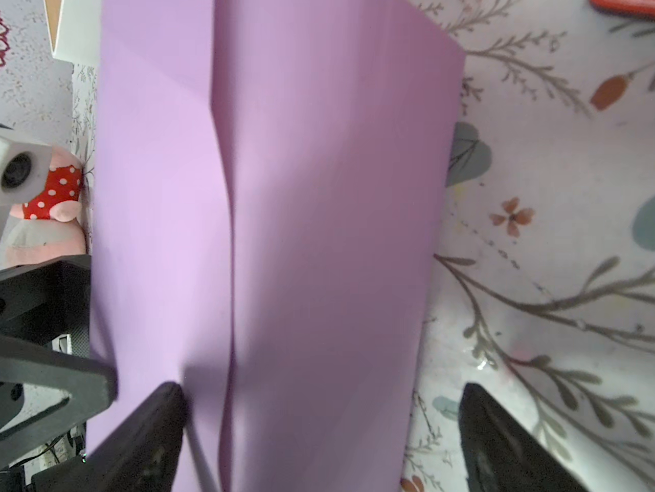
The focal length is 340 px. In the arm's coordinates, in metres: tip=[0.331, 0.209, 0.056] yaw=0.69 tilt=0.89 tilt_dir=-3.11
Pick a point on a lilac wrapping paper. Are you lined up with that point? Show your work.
Lilac wrapping paper: pixel (273, 180)
Spot straight below the gripper: (324, 405)
Error right in the image: about 0.010 m, after correcting for the viewing angle (in raw pixels, the point is left of the landing spot)
Error up in the image: about 0.056 m
Image right, in the arm's axes = (cos(yaw), sin(yaw)) = (cos(0.69), sin(0.69)) = (0.771, 0.637)
Image up, in the arm's axes = (-sin(yaw), cos(yaw)) = (-0.637, 0.771)
Move = error right * image right + error up * image up = 0.010 * (0.771, 0.637) + 0.056 * (-0.637, 0.771) = (-0.028, 0.050) m
Target = tip + move = (0.331, 0.209) + (-0.028, 0.050) = (0.303, 0.259) m
Distance to move = sqrt((-0.028)^2 + 0.050^2) = 0.057 m
Lined up (within 0.02 m)? 0.057 >= 0.02, so no
